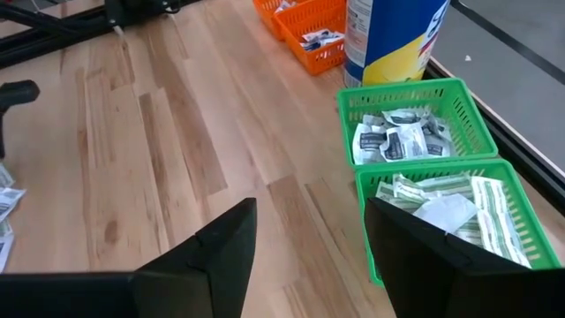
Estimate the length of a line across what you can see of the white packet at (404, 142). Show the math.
Actual size ~ 4.8 cm
Endpoints: (379, 148), (423, 138)
Size in pixels = sqrt((423 - 379)**2 + (148 - 138)**2) = 45 px
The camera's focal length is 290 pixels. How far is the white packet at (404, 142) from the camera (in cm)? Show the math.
Depth = focal length * actual size / size in pixels = 290 * 4.8 / 45 = 30.9 cm
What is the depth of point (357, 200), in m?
0.34
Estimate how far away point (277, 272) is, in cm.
30.5
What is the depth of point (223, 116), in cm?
42.8
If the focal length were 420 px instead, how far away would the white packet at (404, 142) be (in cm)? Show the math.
Depth = focal length * actual size / size in pixels = 420 * 4.8 / 45 = 44.8 cm
